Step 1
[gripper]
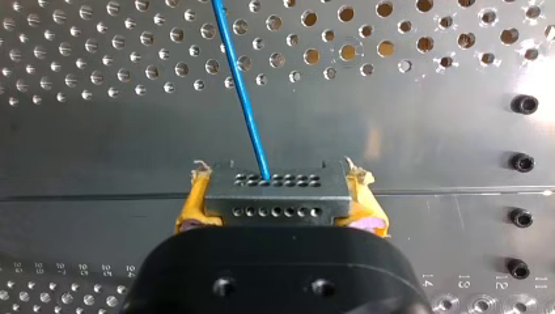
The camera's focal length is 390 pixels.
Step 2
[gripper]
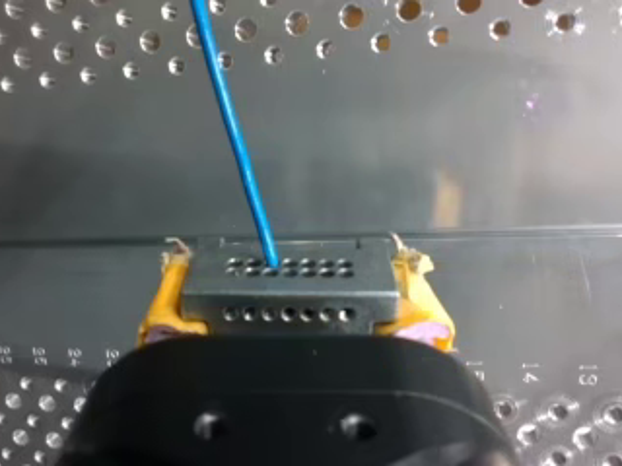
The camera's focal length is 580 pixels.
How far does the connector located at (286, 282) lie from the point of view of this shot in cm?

11.4

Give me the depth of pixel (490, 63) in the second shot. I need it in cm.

20.5

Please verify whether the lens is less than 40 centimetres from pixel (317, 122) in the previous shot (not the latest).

yes

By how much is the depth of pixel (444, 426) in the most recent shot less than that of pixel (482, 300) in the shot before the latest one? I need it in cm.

15.5

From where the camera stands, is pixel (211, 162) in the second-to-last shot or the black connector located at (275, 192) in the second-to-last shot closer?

black connector located at (275, 192) in the second-to-last shot

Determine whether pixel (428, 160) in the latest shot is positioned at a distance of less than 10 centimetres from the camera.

no

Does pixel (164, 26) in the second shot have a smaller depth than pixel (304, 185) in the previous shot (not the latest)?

no

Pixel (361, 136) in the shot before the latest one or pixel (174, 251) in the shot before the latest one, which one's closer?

pixel (174, 251) in the shot before the latest one

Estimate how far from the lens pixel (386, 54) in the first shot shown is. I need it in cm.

21.4

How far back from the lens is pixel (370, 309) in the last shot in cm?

11.2

